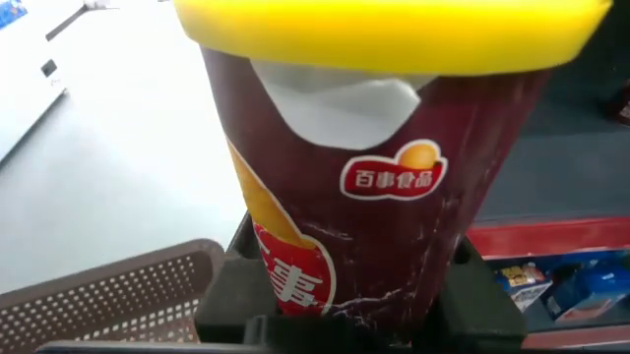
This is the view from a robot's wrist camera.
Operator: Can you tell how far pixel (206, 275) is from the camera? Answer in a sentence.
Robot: Seen from the camera, pixel (206, 275) lies at a depth of 402mm.
